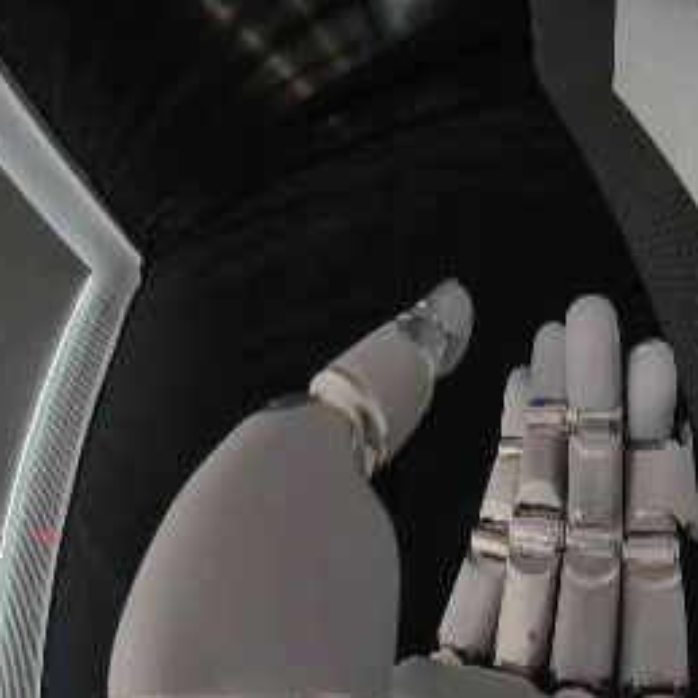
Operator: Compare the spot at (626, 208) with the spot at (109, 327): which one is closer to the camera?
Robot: the spot at (626, 208)
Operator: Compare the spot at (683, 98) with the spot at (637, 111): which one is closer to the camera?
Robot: the spot at (683, 98)
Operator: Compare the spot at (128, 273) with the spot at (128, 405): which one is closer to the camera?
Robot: the spot at (128, 405)
